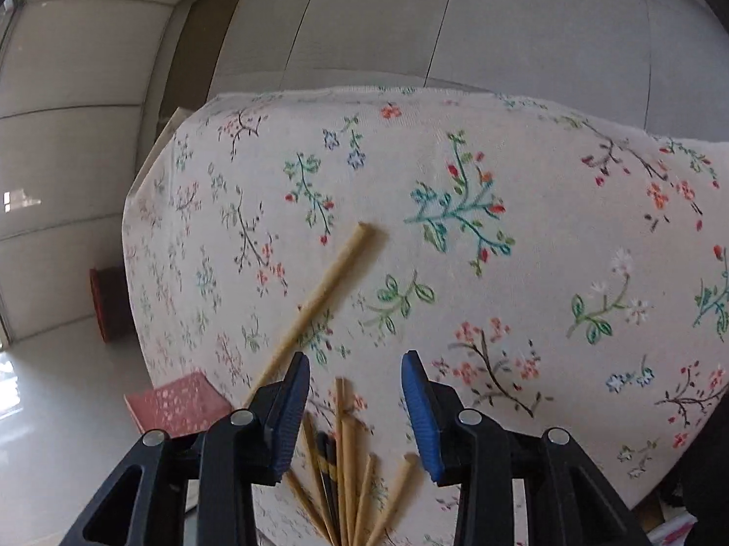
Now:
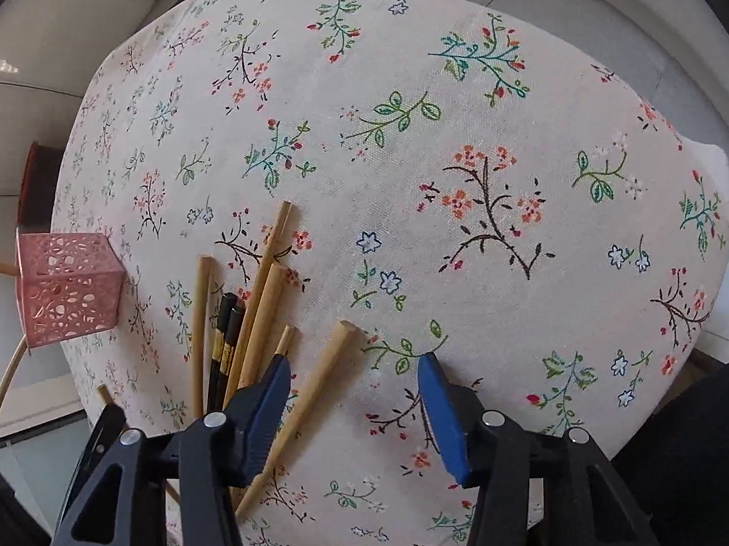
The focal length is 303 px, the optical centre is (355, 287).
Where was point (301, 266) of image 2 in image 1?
[365, 418]
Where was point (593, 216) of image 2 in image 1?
[590, 356]
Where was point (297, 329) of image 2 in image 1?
[376, 456]
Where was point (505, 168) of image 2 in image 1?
[500, 338]
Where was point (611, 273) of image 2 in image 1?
[610, 398]
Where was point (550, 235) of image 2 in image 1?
[548, 384]
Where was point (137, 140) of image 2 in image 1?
[194, 302]
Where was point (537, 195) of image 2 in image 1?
[533, 354]
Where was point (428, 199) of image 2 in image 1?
[441, 372]
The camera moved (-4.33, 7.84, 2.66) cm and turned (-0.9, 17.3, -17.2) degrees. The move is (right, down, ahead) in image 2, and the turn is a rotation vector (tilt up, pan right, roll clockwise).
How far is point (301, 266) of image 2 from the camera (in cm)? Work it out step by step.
Match in image 1: (365, 418)
Lens distortion: too large to triangulate
Depth by eye ≈ 13.9 cm
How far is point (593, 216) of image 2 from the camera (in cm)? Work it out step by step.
Match in image 1: (590, 356)
Lens distortion: too large to triangulate
Depth by eye ≈ 9.1 cm
